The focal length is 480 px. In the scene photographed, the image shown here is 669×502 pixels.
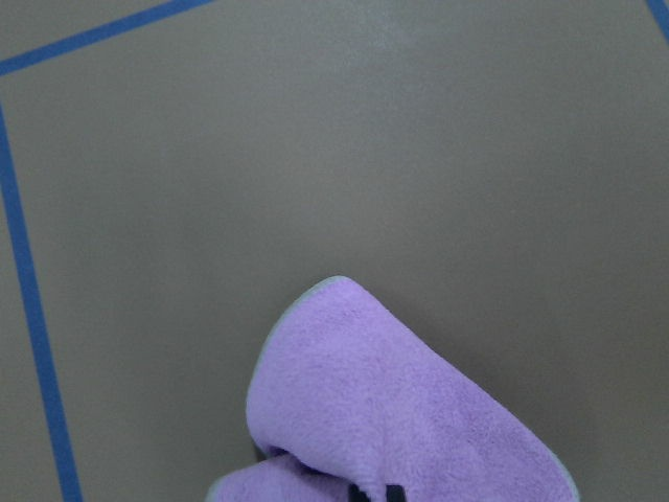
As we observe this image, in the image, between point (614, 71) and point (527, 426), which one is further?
point (614, 71)

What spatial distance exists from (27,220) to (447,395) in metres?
0.238

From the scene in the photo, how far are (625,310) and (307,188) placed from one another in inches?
6.91

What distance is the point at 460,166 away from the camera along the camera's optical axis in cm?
26.2

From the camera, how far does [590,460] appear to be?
0.233 meters

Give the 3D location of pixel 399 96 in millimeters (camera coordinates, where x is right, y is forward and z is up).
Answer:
(36, 270, 85)

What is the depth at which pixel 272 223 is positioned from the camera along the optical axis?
0.260 meters

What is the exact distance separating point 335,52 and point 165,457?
0.235 meters

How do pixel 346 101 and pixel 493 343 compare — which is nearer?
pixel 493 343

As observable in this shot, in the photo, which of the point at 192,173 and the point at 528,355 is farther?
the point at 192,173

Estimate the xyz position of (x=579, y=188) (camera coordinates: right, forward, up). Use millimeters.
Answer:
(130, 255, 32)

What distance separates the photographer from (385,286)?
0.827ft

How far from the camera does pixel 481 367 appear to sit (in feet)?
0.797

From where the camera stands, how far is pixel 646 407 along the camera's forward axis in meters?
0.236

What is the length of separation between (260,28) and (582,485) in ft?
0.972

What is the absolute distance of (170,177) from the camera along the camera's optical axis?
0.874 feet

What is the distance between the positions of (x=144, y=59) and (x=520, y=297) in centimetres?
24.8

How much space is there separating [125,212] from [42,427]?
118 mm

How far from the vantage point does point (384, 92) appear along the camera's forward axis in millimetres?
271

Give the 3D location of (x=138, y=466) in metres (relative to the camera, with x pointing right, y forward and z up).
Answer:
(-0.098, 0.240, -0.108)

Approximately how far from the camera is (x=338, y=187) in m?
0.262
